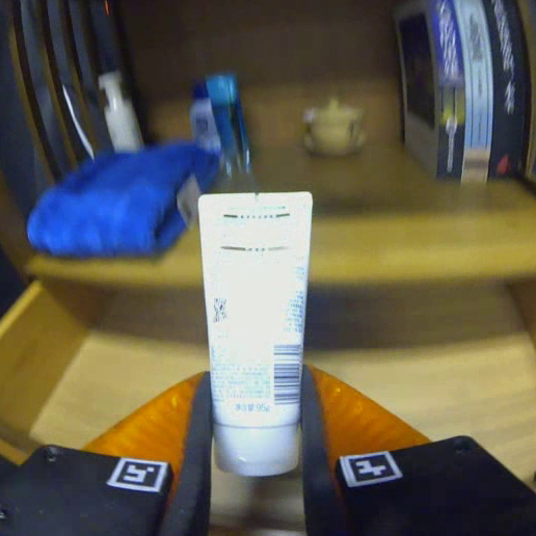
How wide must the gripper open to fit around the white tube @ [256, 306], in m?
0.034 m.

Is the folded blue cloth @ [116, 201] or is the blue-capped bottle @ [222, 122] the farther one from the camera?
The blue-capped bottle.

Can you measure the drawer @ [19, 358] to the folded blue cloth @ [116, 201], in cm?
21.7 cm.

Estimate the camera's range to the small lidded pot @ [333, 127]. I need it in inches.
17.9 in.

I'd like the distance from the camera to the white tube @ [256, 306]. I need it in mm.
114 mm.

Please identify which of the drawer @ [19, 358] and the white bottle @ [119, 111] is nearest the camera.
The drawer.

